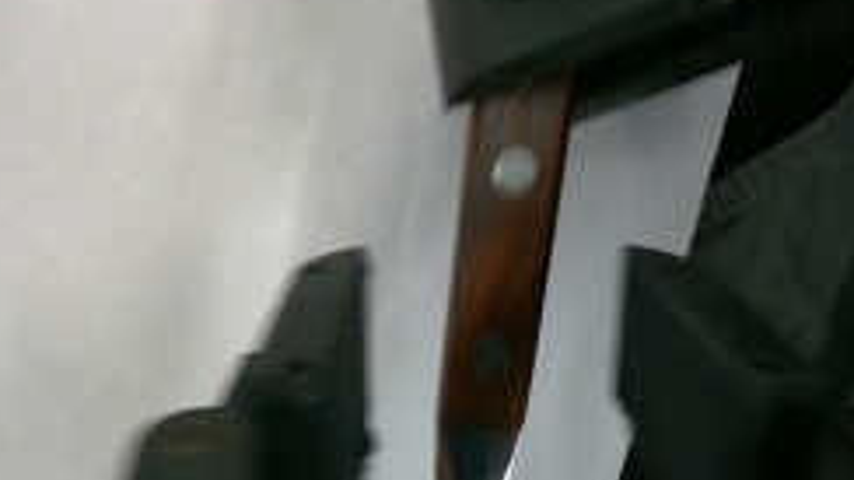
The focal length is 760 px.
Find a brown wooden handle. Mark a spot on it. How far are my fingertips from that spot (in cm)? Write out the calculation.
Where the fingertips would meet: at (498, 307), depth ≈ 11.4 cm
Brown wooden handle: at (519, 124), depth ≈ 9.0 cm
Ahead = object depth − fingertip depth = 9.0 − 11.4 = -2.4 cm
Right of the fingertips ≈ 0.1 cm
Down from the fingertips ≈ -2.3 cm
Straight-line distance = √(ahead² + right² + down²) = √((-2.4)² + 0.1² + (-2.3)²) = 3.3 cm
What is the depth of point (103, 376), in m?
0.142
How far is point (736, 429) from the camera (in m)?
0.071
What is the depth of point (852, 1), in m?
0.084
